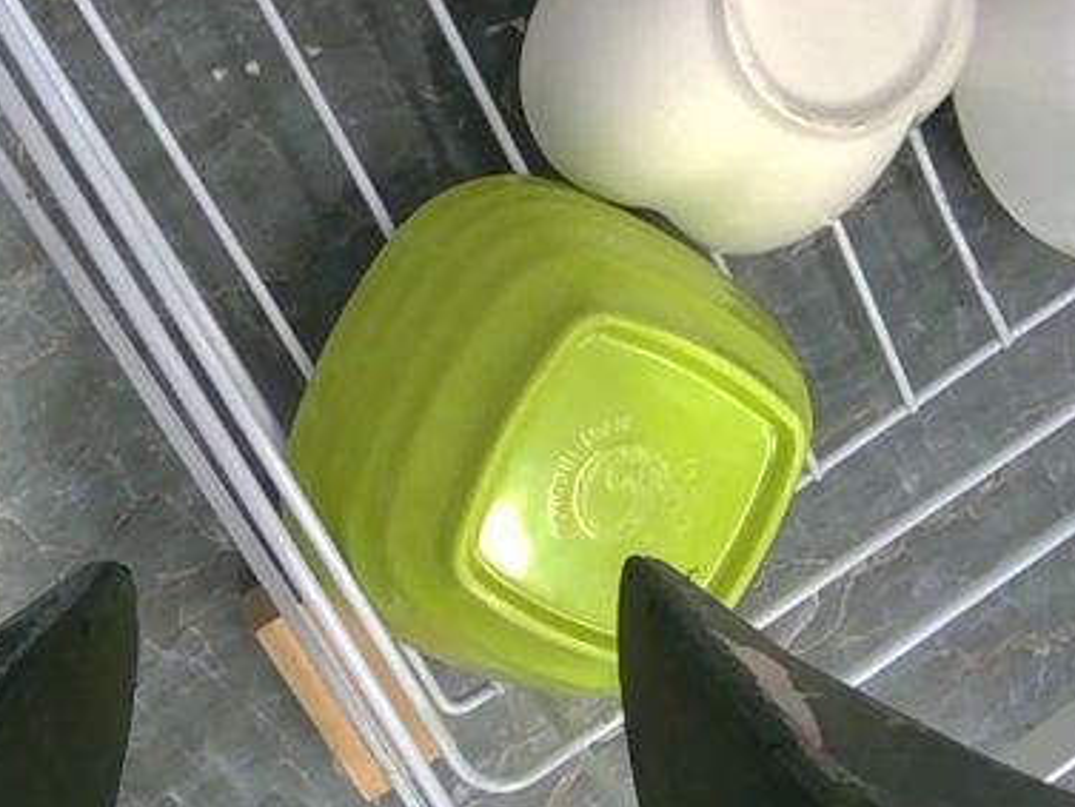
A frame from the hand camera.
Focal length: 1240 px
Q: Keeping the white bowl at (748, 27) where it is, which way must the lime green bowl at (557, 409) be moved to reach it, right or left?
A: Right
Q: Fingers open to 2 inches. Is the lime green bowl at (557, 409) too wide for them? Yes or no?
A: Yes
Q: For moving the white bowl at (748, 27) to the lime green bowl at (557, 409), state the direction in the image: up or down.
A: Down
